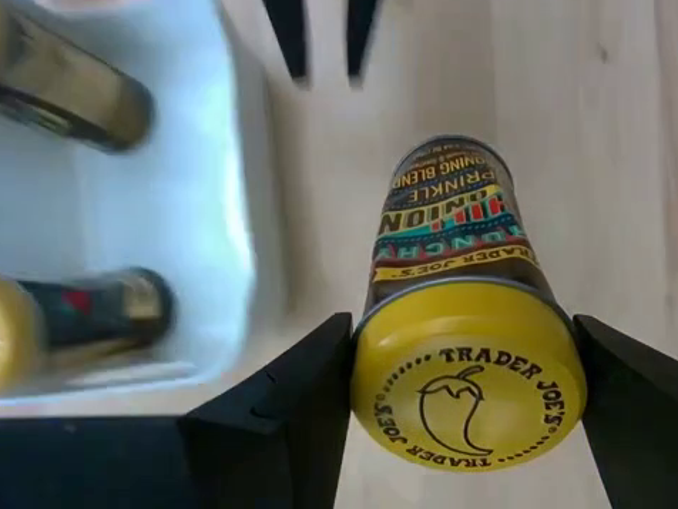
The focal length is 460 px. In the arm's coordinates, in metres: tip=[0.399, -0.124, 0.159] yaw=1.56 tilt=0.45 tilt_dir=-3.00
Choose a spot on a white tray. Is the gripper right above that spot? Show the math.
White tray: at (66, 211)
Going straight down, the gripper lands at: (449, 337)
Offset right in the image ≈ -0.228 m
Offset up in the image ≈ 0.065 m
Image right, in the arm's axes = (cos(yaw), sin(yaw)) = (cos(1.56), sin(1.56)) = (0.011, 1.000)
Image up, in the arm's axes = (-sin(yaw), cos(yaw)) = (-1.000, 0.011)
Move = offset right × image right + offset up × image up = -0.228 × (0.011, 1.000) + 0.065 × (-1.000, 0.011) = (-0.068, -0.227) m
Goal = tip + move = (0.399, -0.124) + (-0.068, -0.227) = (0.331, -0.351) m
Distance to move = √((-0.068)² + (-0.227)²) = 0.237 m
Lined up (within 0.02 m)? 0.237 ≥ 0.02, so no
